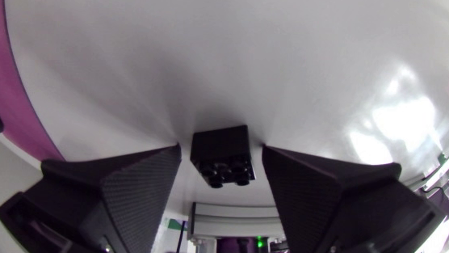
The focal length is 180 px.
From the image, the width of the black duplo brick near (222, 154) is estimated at 2.9 centimeters.
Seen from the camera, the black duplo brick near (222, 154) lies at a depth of 9.0 centimeters.
